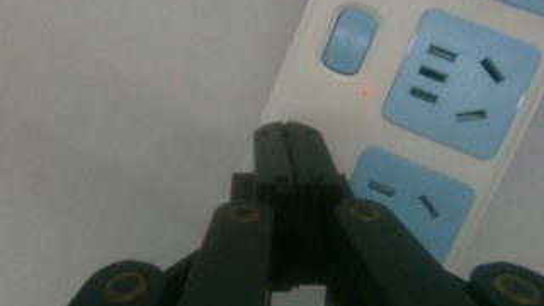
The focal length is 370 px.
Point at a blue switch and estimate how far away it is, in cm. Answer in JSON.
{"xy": [356, 29], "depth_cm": 10.6}
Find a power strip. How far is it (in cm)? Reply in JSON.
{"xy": [447, 2], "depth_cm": 10.3}
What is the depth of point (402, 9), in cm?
10.5
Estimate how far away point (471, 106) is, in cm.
10.3
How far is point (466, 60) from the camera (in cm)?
10.3
